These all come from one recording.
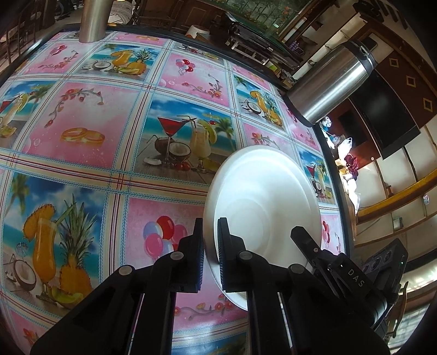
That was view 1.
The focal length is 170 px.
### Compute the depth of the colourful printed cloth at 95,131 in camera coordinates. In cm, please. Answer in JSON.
{"value_cm": 14.4}

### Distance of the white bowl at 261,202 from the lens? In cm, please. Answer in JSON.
{"value_cm": 18.5}

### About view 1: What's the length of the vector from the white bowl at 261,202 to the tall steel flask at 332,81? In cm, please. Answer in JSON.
{"value_cm": 37.7}

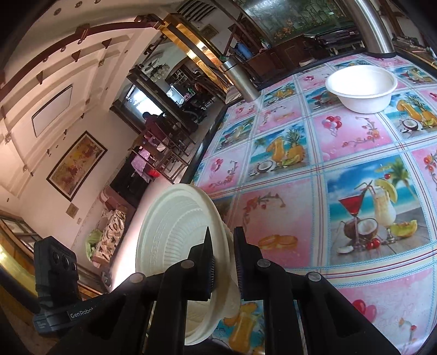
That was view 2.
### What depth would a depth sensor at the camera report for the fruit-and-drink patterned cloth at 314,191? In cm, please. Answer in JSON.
{"value_cm": 19.8}

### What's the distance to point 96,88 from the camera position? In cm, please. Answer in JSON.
{"value_cm": 284.3}

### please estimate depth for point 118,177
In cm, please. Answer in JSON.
{"value_cm": 366.6}

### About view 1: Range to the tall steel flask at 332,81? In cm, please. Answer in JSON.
{"value_cm": 28.1}

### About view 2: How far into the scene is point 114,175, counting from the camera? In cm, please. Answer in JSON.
{"value_cm": 388.7}

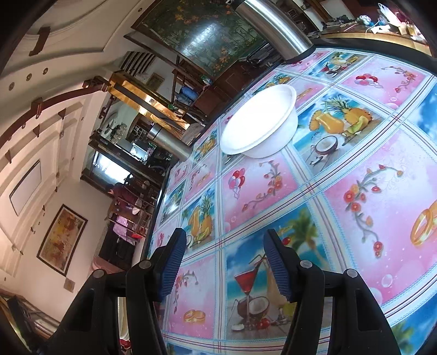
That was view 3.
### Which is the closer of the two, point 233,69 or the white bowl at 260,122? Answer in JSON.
{"value": "white bowl at 260,122"}

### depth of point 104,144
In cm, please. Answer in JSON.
{"value_cm": 346.8}

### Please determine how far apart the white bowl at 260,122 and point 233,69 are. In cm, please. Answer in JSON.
{"value_cm": 301.3}

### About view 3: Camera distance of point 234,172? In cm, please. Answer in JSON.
{"value_cm": 30.7}

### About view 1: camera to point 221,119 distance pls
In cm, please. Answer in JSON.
{"value_cm": 23.6}

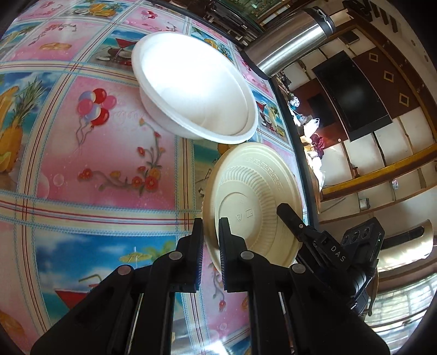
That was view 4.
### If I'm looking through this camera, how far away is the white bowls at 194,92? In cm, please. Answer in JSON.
{"value_cm": 20.0}

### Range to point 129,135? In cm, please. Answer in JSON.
{"value_cm": 13.5}

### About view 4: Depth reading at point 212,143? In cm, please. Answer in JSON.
{"value_cm": 19.7}

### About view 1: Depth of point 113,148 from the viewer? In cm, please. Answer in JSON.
{"value_cm": 14.7}

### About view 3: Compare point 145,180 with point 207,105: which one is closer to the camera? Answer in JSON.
{"value": "point 207,105"}

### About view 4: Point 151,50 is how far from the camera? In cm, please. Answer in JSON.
{"value_cm": 11.7}

